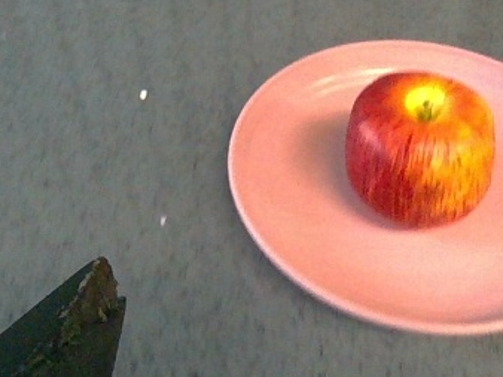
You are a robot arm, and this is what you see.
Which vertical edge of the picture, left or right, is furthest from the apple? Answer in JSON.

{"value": "left"}

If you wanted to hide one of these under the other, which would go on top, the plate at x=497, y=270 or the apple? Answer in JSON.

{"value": "the plate"}

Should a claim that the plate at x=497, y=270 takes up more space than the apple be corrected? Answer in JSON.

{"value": "no"}

